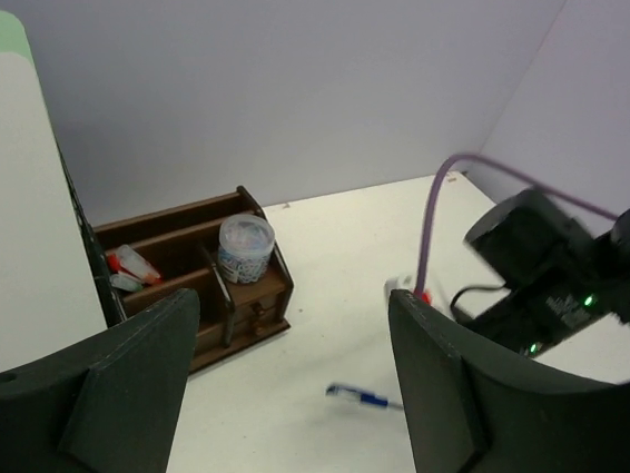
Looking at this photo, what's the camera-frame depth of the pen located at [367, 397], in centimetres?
The depth is 49.6 cm.
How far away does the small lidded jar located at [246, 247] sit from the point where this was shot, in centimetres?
The small lidded jar located at [246, 247] sits about 46.3 cm away.
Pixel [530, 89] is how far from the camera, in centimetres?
Pixel [530, 89] sits about 85.9 cm away.
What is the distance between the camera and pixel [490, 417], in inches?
It's roughly 2.6 in from the lens.
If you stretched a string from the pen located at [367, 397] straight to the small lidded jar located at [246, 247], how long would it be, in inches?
Approximately 8.7 in.
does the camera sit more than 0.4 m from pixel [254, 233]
yes
